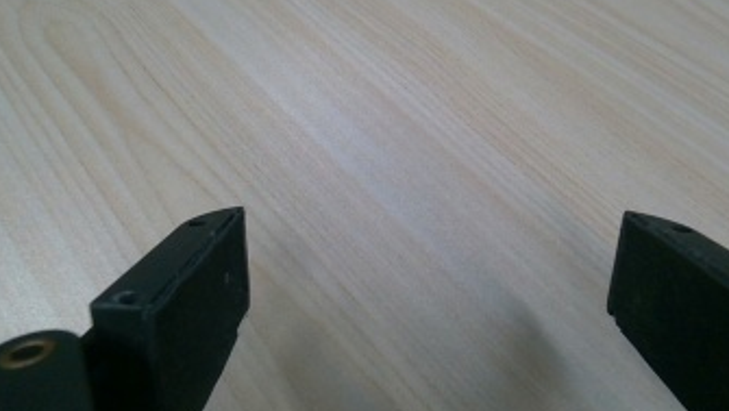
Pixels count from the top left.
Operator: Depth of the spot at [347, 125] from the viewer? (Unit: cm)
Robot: 14.5cm.
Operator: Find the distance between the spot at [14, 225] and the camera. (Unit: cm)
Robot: 12.9cm.
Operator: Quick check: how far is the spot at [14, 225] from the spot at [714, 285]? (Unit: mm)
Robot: 157mm.
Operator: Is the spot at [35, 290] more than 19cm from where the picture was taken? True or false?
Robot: False.
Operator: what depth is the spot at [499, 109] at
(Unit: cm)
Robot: 14.8cm.
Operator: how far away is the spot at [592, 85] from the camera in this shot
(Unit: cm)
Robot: 15.4cm.
